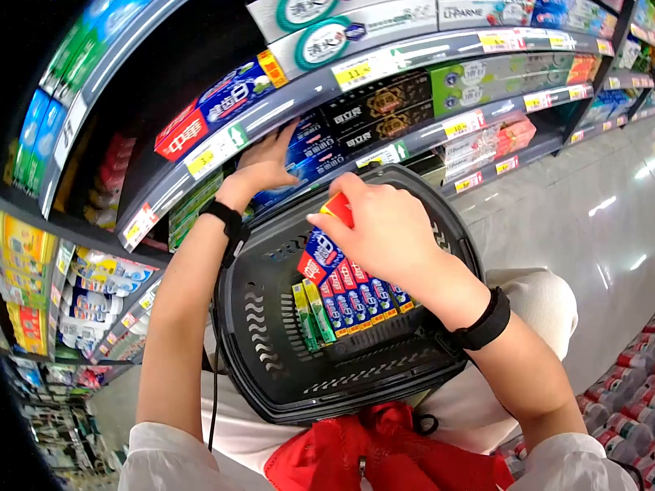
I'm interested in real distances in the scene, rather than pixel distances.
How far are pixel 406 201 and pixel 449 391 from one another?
0.269 metres

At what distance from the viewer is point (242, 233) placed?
14.05 inches

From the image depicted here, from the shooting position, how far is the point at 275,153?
0.370 meters

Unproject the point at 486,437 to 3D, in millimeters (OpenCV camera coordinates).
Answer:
(205, 266, 217)

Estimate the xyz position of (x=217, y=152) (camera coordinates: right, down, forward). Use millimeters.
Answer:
(-152, -124, 301)

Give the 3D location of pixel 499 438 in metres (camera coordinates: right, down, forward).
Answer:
(0.229, 0.275, 0.213)

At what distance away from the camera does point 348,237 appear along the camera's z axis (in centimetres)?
21.4

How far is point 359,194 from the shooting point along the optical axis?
8.16 inches

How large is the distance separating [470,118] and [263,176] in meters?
0.399

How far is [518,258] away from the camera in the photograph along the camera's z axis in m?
0.604

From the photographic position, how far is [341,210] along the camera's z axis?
223 millimetres

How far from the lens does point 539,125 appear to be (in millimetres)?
552

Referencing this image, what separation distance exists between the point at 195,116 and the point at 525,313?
1.465ft

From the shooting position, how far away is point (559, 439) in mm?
94

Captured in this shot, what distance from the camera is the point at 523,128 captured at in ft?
1.654

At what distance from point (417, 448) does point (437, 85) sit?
0.560 meters
